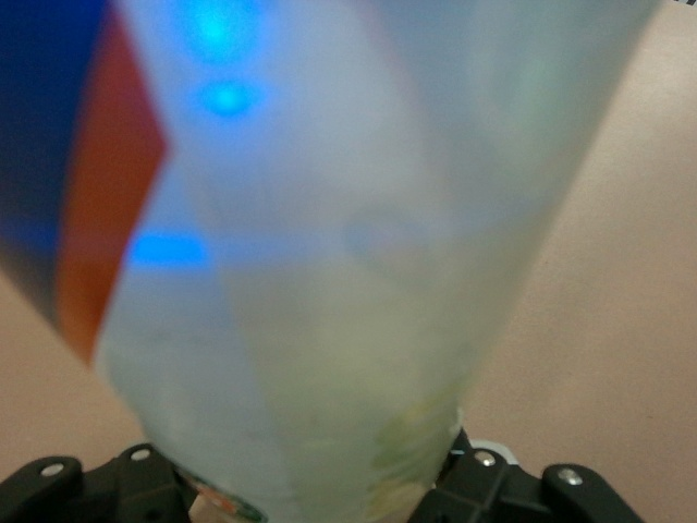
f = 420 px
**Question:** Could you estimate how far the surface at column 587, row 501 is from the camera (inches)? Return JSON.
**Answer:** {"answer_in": 2.9}

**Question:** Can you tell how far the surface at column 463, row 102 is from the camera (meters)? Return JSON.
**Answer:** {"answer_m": 0.143}

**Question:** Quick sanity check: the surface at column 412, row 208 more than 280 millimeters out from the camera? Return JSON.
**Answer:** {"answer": false}

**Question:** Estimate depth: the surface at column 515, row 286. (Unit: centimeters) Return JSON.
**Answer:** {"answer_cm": 25.6}

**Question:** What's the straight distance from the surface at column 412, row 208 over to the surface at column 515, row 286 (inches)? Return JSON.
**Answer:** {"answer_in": 5.8}

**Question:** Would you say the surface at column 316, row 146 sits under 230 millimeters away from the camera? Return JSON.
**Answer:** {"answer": true}

